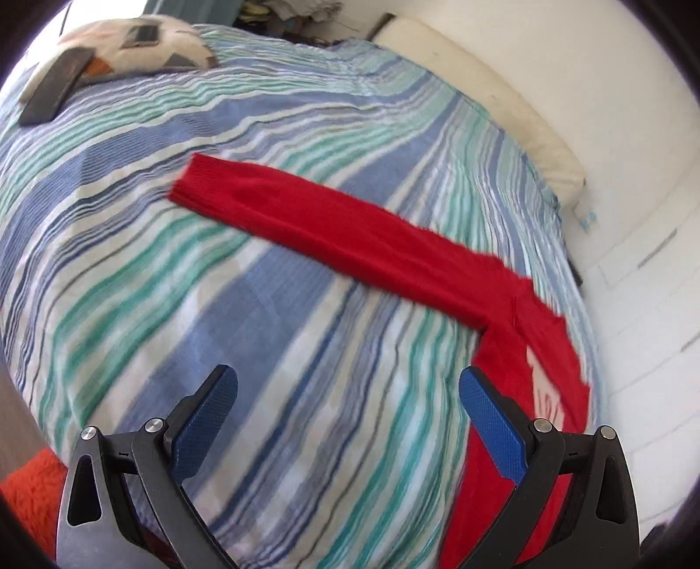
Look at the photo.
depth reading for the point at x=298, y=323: 16.2 centimetres
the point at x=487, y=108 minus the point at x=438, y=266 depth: 86.1 centimetres
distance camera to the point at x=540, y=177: 119.8 centimetres
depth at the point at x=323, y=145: 30.0 centimetres
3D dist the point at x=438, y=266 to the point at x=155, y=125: 33.7 centimetres
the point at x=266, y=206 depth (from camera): 19.5 centimetres
